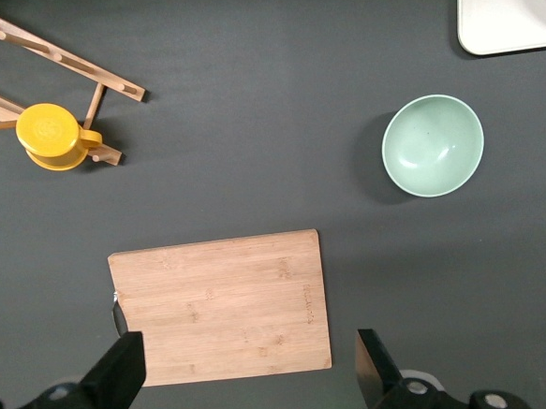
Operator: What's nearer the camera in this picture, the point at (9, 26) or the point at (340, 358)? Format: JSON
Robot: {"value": "point at (9, 26)"}
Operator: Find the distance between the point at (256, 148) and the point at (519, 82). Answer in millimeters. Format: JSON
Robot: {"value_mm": 387}
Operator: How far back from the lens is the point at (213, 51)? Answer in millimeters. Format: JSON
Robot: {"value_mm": 518}
